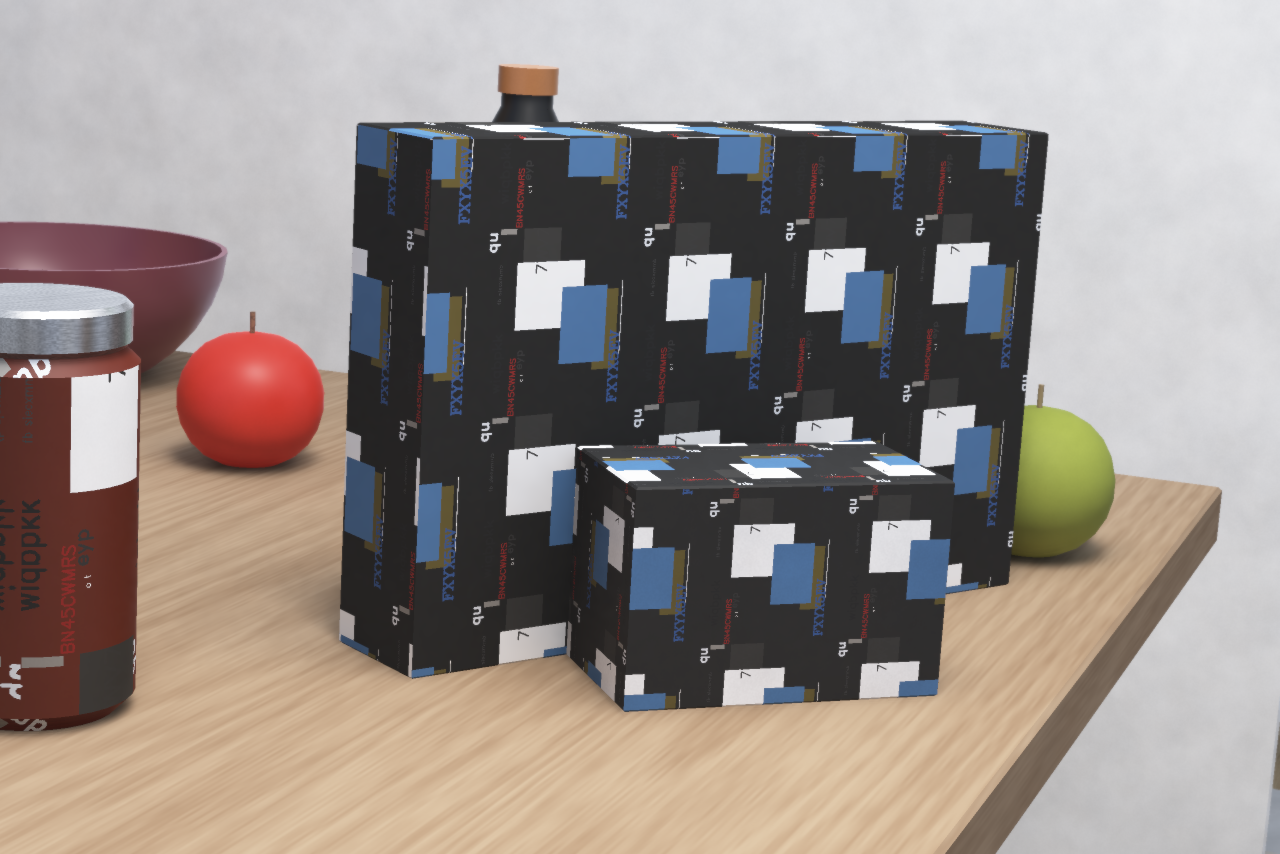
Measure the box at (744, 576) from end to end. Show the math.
Real span ≈ 13.4 cm
Edge pixels: (570, 579), (946, 573)
Span in pixels = sqrt((946 - 570)^2 + (579 - 573)^2) = 376 px
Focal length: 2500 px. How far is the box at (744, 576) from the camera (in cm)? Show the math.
Depth = focal length * real span / span in pixels = 2500 * 13.4 / 376 = 89.1 cm
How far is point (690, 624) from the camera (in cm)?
85.4
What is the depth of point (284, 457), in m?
1.174
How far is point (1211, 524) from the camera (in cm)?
124.5
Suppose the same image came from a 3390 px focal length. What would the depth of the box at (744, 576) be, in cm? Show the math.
Depth = focal length * real span / span in pixels = 3390 * 13.4 / 376 = 120.8 cm
